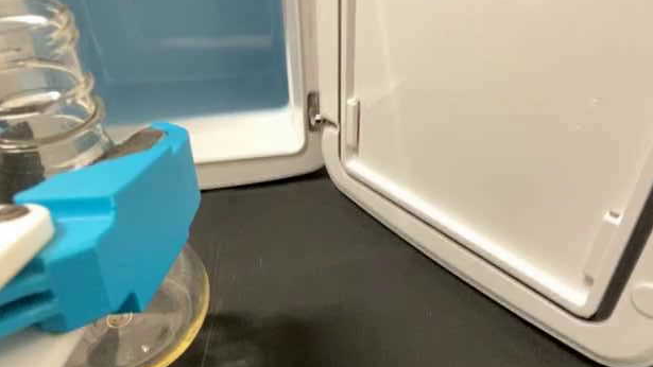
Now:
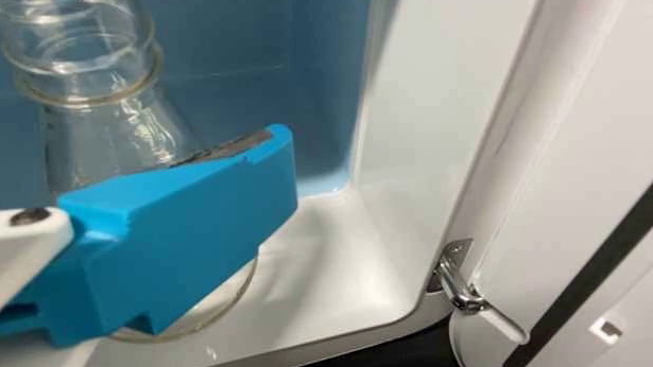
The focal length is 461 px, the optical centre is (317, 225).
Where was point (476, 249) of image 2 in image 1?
[318, 95]
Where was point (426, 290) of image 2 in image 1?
[306, 127]
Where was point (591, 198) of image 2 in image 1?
[333, 44]
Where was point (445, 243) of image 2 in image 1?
[306, 94]
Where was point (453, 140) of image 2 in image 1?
[300, 43]
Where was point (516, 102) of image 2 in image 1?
[309, 16]
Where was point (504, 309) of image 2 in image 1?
[329, 118]
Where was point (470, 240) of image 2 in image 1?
[316, 91]
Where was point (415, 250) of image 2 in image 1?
[300, 108]
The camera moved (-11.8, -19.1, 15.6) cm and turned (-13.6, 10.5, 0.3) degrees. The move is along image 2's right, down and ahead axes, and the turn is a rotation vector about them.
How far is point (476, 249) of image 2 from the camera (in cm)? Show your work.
Same point in image 1: (318, 95)
Lens distortion: small
Without the rotation = (318, 95) rotated by (13.6, -10.5, -0.3) degrees = (227, -38)
Parallax in y = -38 - 249 = -287 px
Pixels from centre = -38 - 225 = -263 px
Depth = (focal length · move down - pixels from centre · move ahead) / parallax = (461 · (-19.1) - (-263) · 15.6) / (-287) = (-8805.1 - (-4102.8)) / (-287) = -4702.3 / (-287) = 16.4 cm
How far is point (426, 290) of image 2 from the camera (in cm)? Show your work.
Same point in image 1: (306, 127)
Lens distortion: small
Without the rotation = (306, 127) rotated by (13.6, -10.5, -0.3) degrees = (214, 0)
Parallax in y = 0 - 290 = -290 px
Pixels from centre = 0 - 225 = -225 px
Depth = (focal length · move down - pixels from centre · move ahead) / parallax = (461 · (-19.1) - (-225) · 15.6) / (-290) = (-8805.1 - (-3510)) / (-290) = -5295.1 / (-290) = 18.3 cm
